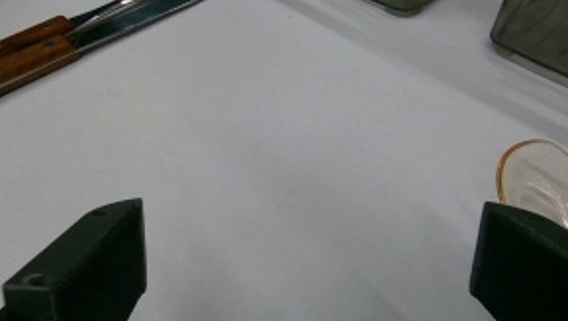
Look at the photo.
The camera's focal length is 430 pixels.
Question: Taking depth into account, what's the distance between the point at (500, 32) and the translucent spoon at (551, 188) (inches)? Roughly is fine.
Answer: 3

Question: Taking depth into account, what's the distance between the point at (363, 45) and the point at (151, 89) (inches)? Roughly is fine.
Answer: 4

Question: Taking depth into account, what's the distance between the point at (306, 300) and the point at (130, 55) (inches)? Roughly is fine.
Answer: 6

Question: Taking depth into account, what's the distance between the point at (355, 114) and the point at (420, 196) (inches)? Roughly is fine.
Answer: 2

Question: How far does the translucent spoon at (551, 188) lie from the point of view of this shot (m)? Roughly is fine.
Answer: 0.15

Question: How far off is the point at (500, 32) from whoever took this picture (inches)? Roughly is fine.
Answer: 8

